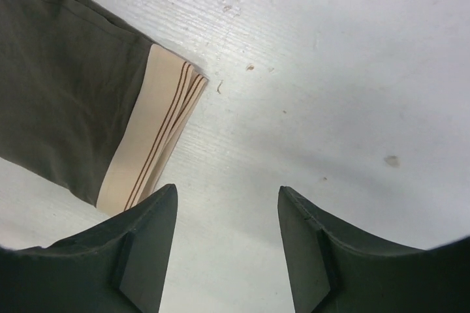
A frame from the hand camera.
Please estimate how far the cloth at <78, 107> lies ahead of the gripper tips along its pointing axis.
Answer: It's 10.4 cm.
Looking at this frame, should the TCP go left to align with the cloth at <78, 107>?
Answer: Yes.
